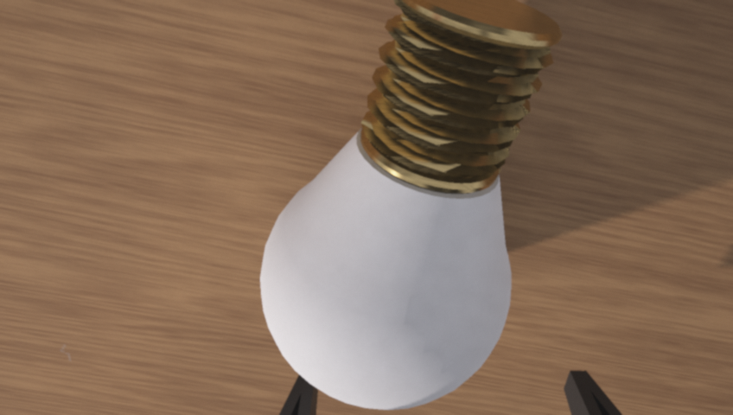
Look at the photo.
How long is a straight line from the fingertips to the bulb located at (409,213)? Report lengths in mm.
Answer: Around 69 millimetres to the bulb located at (409,213).
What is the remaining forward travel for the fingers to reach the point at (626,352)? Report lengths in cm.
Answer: About 2.2 centimetres along the axis.
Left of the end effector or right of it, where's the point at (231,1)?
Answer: The point at (231,1)? left.
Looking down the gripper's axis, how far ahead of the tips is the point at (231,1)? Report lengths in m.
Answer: 0.026 metres in the pointing direction.
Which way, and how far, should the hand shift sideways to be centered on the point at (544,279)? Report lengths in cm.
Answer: Around 3.0 centimetres to the right.
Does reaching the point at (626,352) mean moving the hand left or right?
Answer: Right, no doubt.
